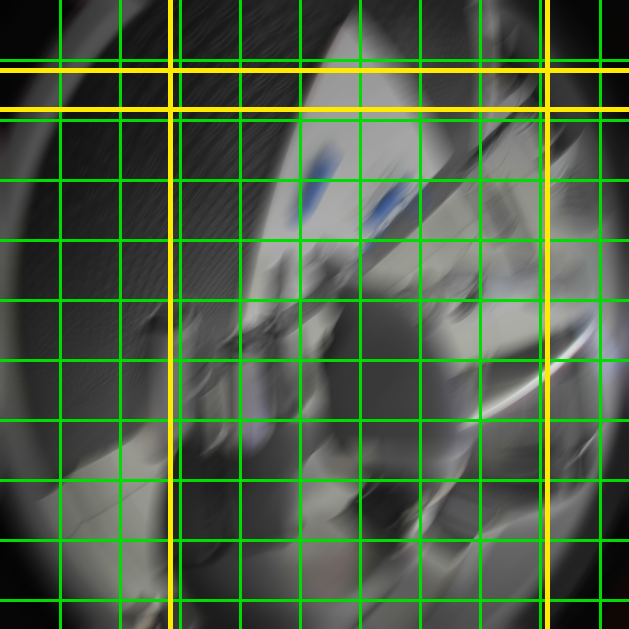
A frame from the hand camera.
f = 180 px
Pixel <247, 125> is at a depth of 66 mm.
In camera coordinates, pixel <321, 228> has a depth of 207 mm.
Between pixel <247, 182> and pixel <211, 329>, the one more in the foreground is pixel <247, 182>.
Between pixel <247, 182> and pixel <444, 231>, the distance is 1738 mm.
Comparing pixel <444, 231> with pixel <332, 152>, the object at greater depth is pixel <444, 231>.
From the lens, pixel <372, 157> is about 138 mm away.
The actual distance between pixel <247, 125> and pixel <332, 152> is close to 68 mm.
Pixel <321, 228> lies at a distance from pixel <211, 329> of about 192 mm.
